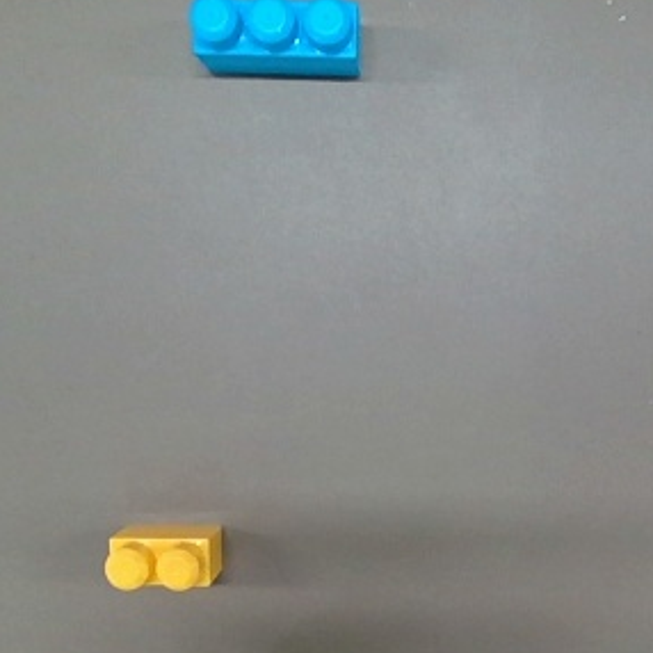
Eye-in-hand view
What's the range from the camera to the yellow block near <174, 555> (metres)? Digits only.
0.528
